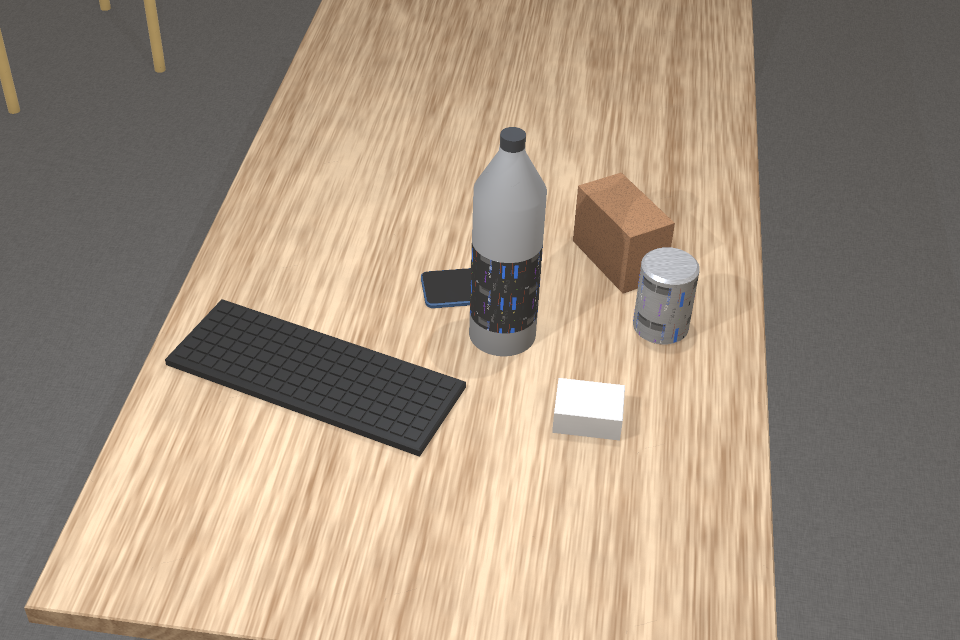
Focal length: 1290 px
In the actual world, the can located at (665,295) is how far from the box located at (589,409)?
About 0.19 metres
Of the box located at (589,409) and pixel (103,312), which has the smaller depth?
The box located at (589,409)
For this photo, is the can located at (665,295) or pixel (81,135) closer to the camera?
The can located at (665,295)
